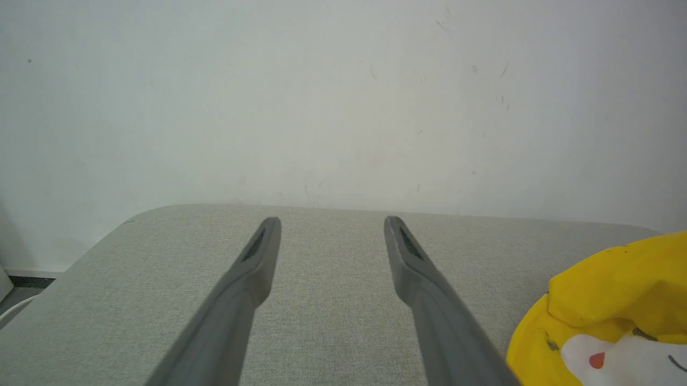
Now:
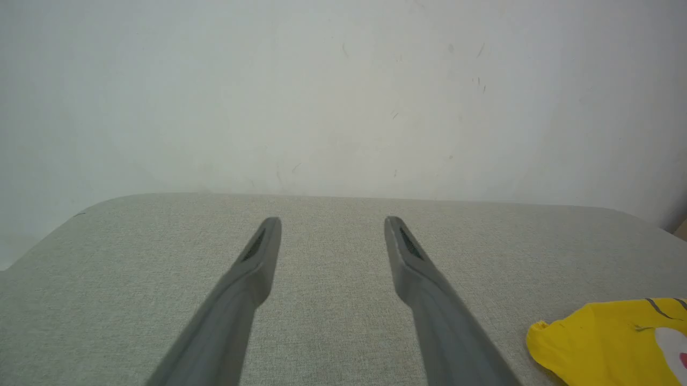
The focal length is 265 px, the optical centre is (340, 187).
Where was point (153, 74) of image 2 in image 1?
[196, 95]
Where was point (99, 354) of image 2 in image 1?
[159, 348]
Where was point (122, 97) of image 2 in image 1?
[168, 115]
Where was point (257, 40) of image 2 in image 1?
[291, 64]
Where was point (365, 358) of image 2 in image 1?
[397, 362]
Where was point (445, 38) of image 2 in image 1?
[468, 59]
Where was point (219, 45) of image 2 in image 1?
[257, 69]
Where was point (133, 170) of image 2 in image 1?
[173, 182]
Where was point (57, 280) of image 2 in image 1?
[116, 281]
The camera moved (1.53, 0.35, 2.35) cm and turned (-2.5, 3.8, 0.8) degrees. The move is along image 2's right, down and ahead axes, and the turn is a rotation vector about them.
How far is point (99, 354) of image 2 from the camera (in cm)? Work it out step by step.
Same point in image 1: (159, 348)
Lens distortion: too large to triangulate
Depth ≈ 18.5 cm
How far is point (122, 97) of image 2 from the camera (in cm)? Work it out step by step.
Same point in image 1: (168, 115)
Lens distortion: too large to triangulate
Depth ≈ 46.3 cm
